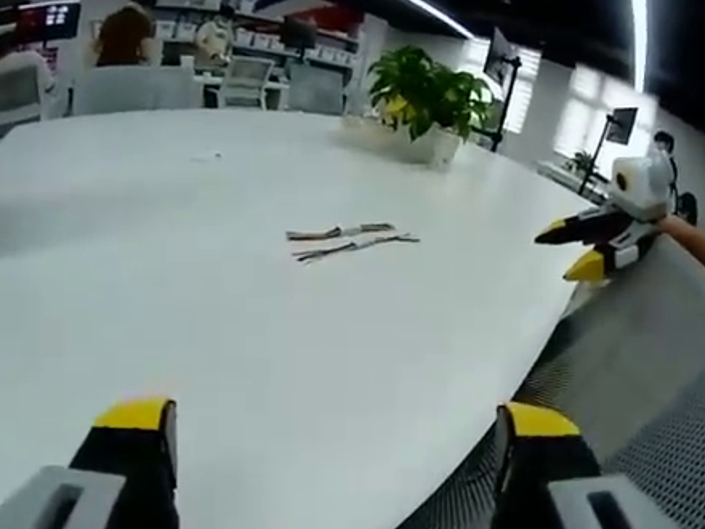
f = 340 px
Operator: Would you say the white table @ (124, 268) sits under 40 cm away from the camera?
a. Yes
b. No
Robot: a
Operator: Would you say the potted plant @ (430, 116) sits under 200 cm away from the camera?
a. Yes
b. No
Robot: a
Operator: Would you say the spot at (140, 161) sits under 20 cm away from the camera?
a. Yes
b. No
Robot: b
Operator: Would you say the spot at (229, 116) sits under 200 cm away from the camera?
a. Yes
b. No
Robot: a
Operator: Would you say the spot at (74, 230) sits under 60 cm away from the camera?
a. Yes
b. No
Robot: a
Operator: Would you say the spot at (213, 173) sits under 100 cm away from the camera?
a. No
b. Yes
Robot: b
